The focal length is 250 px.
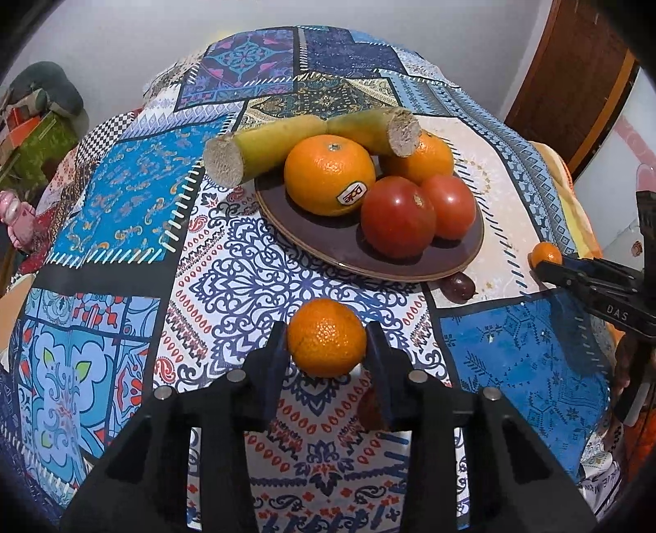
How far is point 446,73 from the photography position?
1196mm

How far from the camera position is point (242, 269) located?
0.15 meters

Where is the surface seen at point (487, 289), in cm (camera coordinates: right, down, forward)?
(12.2, 2.0, 16.6)

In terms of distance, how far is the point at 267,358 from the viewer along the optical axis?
0.09m

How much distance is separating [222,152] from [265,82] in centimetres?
30.1

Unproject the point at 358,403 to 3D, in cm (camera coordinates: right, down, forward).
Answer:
(1.4, 6.9, 11.1)

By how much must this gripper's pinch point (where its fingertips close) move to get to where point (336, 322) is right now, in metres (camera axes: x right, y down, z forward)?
(0.003, -0.010, -0.027)

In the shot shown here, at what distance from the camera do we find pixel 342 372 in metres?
0.10

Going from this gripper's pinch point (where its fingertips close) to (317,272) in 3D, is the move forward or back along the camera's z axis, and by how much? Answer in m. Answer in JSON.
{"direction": "forward", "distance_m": 0.025}

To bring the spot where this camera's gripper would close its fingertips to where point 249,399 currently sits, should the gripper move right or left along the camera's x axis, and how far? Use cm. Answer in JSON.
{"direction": "left", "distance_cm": 2.5}

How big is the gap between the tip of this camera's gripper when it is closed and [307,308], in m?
0.03

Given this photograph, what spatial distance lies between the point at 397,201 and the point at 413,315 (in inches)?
2.71

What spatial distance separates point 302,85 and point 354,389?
407mm

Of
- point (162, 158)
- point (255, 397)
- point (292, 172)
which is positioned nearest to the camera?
point (255, 397)

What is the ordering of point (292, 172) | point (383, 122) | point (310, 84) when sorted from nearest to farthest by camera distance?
point (383, 122)
point (292, 172)
point (310, 84)

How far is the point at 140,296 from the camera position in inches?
5.23

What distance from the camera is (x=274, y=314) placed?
0.14 m

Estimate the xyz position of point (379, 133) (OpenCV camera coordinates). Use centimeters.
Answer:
(3.1, -8.1, 13.8)

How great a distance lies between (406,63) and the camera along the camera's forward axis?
1.259ft

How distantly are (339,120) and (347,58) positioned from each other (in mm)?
327

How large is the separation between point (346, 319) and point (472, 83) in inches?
82.11

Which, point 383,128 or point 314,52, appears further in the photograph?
point 314,52

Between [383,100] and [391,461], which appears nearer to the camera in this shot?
[391,461]

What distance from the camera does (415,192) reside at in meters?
0.14

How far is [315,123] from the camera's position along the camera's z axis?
184 mm

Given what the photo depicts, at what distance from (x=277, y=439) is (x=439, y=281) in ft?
0.46
